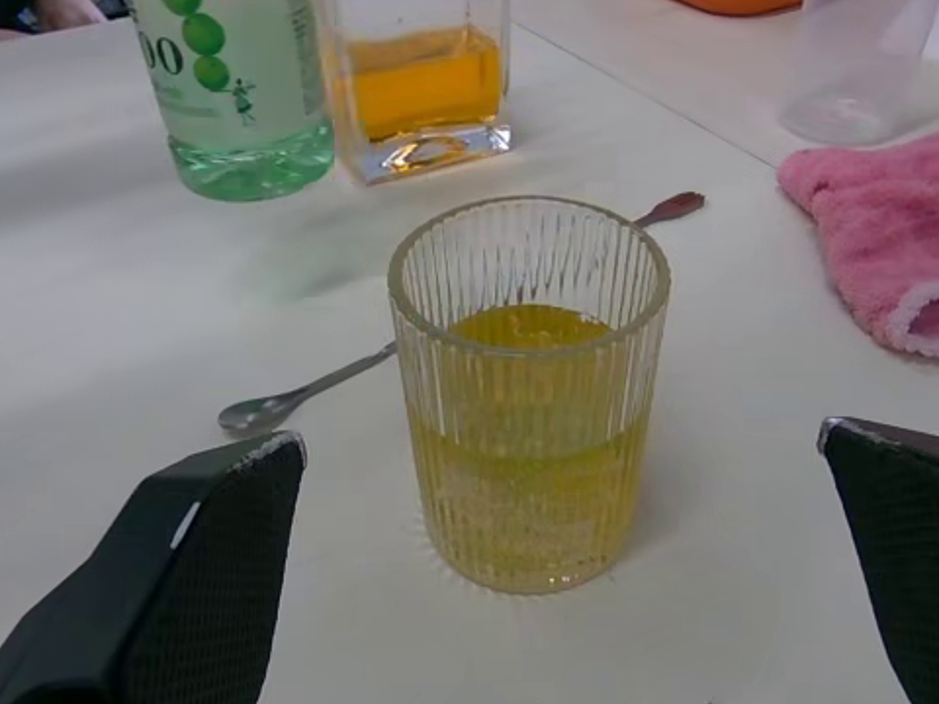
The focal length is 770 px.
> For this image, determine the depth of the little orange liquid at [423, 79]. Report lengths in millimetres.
383 millimetres.
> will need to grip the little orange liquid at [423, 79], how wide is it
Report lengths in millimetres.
44 millimetres.
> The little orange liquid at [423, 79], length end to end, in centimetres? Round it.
8 centimetres.
